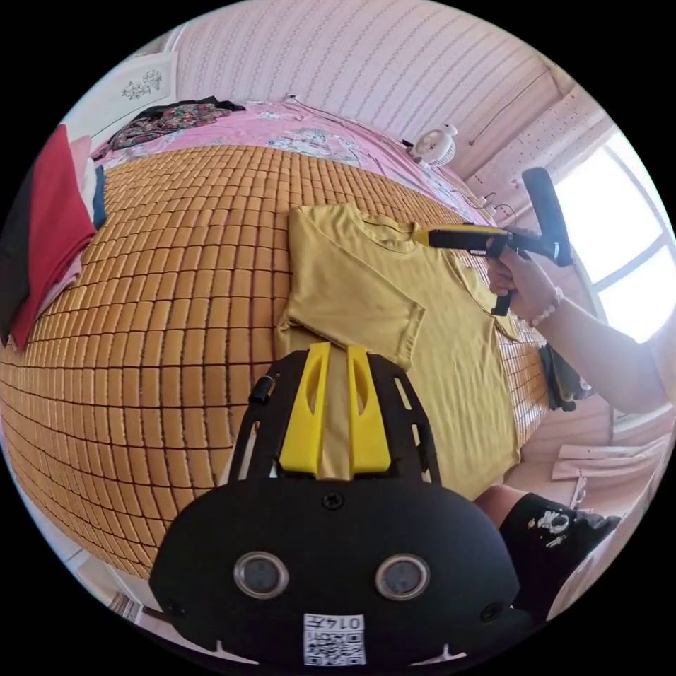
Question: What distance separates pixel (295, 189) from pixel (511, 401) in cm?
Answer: Somewhere around 72.5 cm.

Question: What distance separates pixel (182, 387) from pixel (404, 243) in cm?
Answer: Somewhere around 47.0 cm.

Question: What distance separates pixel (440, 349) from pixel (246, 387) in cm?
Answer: Somewhere around 32.3 cm.

